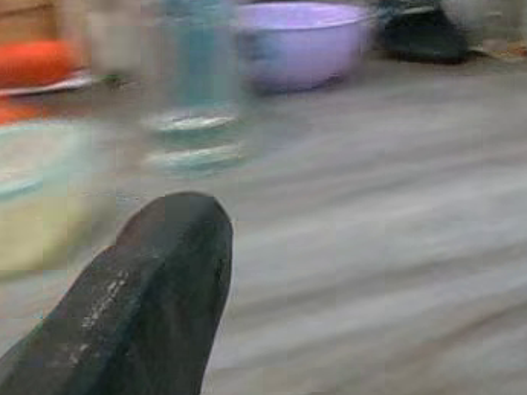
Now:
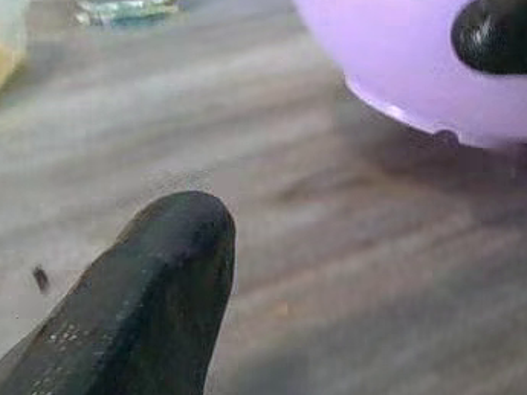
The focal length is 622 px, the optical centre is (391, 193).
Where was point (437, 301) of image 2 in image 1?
out of view
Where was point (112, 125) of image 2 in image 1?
hidden
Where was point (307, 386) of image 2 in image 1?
out of view
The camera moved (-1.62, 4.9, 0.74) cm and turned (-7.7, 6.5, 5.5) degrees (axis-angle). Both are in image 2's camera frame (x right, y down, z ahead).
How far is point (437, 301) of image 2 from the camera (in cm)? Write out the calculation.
Same point in image 1: out of view, so can't triangulate
Estimated depth ≈ 15.1 cm
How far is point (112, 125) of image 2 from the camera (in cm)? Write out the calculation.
Same point in image 1: hidden, so can't triangulate
Estimated depth ≈ 23.8 cm
